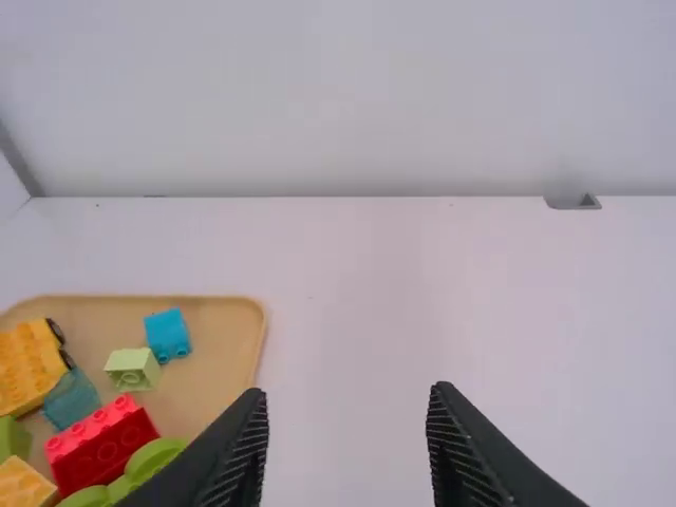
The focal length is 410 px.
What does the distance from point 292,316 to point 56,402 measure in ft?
0.653

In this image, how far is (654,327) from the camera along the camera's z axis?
0.378 m

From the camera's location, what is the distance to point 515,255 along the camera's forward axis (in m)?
0.461

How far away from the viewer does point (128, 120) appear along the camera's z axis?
533 millimetres

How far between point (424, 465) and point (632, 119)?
1.573 feet

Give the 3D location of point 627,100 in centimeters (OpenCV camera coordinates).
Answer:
(33.5, -18.7, 48.6)

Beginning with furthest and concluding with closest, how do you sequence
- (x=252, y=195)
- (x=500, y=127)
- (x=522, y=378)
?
1. (x=252, y=195)
2. (x=500, y=127)
3. (x=522, y=378)

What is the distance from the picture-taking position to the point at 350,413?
1.071 feet

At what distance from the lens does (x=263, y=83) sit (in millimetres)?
495

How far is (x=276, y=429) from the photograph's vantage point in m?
0.318

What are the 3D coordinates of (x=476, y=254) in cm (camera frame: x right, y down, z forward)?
(14.6, -0.4, 46.3)

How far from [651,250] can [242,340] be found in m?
0.452

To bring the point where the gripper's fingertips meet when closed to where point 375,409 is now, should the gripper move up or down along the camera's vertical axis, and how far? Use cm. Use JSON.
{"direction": "down", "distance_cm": 8.6}

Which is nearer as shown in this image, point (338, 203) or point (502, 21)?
point (502, 21)

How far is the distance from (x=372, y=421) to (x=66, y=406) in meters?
0.235

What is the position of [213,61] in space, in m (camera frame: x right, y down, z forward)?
(-0.157, -0.230, 0.481)

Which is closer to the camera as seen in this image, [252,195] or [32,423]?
[32,423]

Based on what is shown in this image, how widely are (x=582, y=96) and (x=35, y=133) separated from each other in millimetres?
704

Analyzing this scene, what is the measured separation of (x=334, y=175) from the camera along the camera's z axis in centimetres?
56.9

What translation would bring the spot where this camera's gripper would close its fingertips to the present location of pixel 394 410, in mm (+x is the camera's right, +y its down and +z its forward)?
(37, 87, 232)

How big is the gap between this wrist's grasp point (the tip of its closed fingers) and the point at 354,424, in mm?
244

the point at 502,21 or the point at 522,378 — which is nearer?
the point at 522,378

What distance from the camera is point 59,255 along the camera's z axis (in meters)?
0.489

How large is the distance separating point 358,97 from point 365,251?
0.190 meters

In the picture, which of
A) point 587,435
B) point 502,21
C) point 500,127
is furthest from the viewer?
point 500,127

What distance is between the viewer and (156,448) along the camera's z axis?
0.276m

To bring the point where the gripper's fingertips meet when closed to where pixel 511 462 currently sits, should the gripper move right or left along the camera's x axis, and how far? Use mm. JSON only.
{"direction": "right", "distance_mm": 24}
